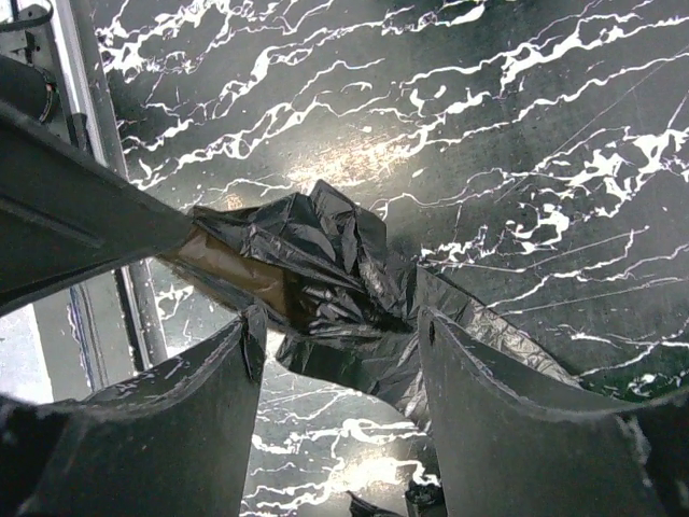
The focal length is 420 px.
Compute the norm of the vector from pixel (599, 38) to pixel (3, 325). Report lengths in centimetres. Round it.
About 67 cm.
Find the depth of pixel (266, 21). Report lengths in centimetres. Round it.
The camera is 39 cm from pixel (266, 21).
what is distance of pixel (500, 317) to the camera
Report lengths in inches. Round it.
Maybe 14 in.
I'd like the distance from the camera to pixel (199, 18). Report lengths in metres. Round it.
That's 0.41 m.
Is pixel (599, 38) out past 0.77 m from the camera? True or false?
false
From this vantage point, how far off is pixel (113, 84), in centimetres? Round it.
Depth: 44 cm.
